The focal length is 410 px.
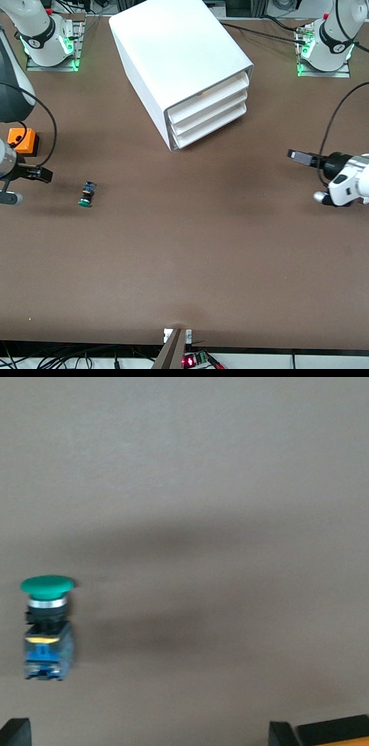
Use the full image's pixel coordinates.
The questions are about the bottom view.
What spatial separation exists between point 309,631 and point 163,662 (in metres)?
0.130

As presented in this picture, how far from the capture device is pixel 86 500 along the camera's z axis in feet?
1.048

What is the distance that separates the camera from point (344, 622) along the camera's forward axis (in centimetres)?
35.1

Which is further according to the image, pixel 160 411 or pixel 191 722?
pixel 191 722

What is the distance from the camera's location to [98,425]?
1.015 ft

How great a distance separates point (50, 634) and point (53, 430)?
154 mm

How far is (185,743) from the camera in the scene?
366 millimetres

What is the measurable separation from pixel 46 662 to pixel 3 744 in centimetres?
19.1

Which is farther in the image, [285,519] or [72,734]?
[72,734]

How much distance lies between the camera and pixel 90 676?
34.8 cm

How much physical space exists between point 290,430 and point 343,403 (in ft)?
0.148

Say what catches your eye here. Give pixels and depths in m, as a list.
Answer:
- button [48, 588]: 0.302 m

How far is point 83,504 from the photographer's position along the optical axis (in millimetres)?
320

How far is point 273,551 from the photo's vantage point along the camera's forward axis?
335 mm

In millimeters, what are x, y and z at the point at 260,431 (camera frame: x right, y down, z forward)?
(58, -99, 317)

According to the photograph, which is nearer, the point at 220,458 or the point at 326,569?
the point at 220,458

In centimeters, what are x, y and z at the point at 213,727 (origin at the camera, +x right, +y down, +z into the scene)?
(2.7, 15.3, 36.4)

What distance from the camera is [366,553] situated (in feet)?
1.117
